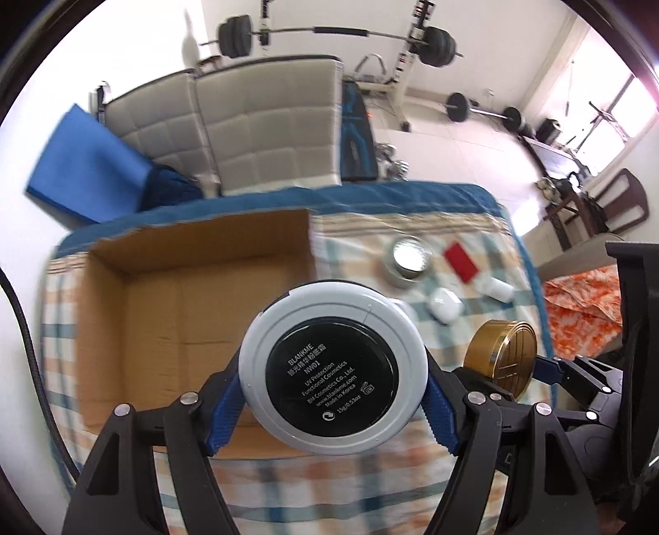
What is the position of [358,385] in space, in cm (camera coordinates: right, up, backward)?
(1.0, -3.7, -8.2)

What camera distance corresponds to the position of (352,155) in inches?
49.20

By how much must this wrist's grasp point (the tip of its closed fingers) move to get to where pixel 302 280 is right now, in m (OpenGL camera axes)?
(-0.039, 0.033, -0.218)

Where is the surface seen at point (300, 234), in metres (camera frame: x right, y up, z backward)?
(-0.038, 0.055, -0.303)

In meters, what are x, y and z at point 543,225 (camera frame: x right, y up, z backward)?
(1.640, 0.423, -1.415)

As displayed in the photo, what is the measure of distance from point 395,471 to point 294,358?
0.320 metres

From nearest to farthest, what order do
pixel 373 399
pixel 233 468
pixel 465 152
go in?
1. pixel 373 399
2. pixel 233 468
3. pixel 465 152

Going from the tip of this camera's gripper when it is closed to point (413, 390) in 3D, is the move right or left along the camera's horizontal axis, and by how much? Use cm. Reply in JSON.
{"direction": "right", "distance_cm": 3.0}

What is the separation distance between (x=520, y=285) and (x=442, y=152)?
154.5 cm

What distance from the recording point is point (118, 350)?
27.8 cm

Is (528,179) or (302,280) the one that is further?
(528,179)

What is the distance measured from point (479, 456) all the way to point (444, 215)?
409 mm

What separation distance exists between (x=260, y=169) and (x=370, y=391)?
789 millimetres

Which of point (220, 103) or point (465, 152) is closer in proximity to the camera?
point (220, 103)

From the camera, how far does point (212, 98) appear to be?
46.4 centimetres

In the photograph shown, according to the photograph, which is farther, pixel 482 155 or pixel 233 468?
pixel 482 155

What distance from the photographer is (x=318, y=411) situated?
0.268 ft

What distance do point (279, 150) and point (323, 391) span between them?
2.450 ft

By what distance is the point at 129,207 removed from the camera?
23.39 inches

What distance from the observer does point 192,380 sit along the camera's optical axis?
0.291 meters

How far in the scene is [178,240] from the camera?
0.266m

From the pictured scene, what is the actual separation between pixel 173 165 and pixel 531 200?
7.619 feet

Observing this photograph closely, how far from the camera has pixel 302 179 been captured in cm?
78.8

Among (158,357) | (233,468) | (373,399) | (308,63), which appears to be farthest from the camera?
(308,63)

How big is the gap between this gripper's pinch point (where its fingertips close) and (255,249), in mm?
225

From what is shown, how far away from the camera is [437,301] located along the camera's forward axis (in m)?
0.349

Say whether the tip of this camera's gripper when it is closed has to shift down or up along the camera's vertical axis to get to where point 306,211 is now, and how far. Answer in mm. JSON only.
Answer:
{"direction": "up", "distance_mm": 107}
